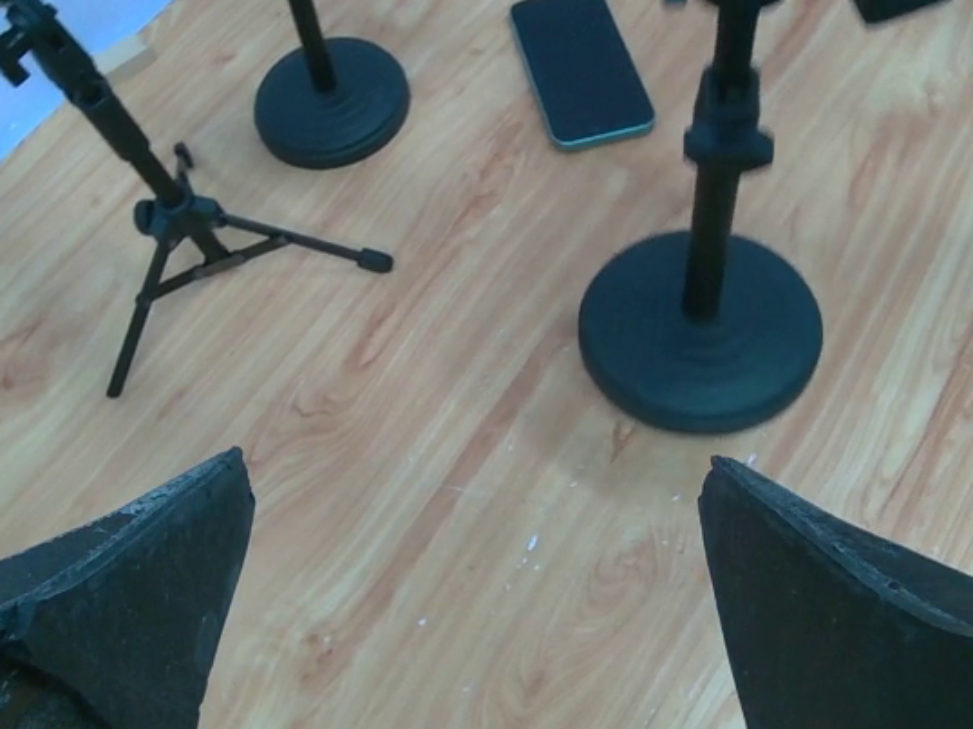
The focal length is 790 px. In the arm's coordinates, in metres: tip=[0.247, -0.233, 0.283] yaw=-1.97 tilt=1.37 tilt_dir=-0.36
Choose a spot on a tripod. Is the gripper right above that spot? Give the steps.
Tripod: pixel (178, 217)
Where the gripper would land: (561, 661)
Error right in the picture ≈ -0.204 m
Error up in the picture ≈ 0.229 m
Picture right, in the arm's axes = (cos(yaw), sin(yaw)) = (cos(-1.97), sin(-1.97)) = (-0.389, -0.921)
Picture up, in the arm's axes = (-sin(yaw), cos(yaw)) = (0.921, -0.389)
Move = error right × picture right + error up × picture up = -0.204 × (-0.389, -0.921) + 0.229 × (0.921, -0.389) = (0.290, 0.099) m
Target = tip + move = (0.247, -0.233) + (0.290, 0.099) = (0.537, -0.134) m
Length of the move = √(0.290² + 0.099²) = 0.306 m
Lined up (within 0.02 m)? 0.306 ≥ 0.02, so no
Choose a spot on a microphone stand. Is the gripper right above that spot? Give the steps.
Microphone stand: pixel (700, 344)
Where the gripper would land: (561, 661)
Error right in the picture ≈ 0.074 m
Error up in the picture ≈ 0.127 m
Picture right, in the arm's axes = (cos(yaw), sin(yaw)) = (cos(-1.97), sin(-1.97)) = (-0.389, -0.921)
Picture up, in the arm's axes = (-sin(yaw), cos(yaw)) = (0.921, -0.389)
Move = error right × picture right + error up × picture up = 0.074 × (-0.389, -0.921) + 0.127 × (0.921, -0.389) = (0.088, -0.118) m
Target = tip + move = (0.247, -0.233) + (0.088, -0.118) = (0.335, -0.351) m
Length of the move = √(0.088² + (-0.118)²) = 0.147 m
Lined up (within 0.02 m)? 0.147 ≥ 0.02, so no
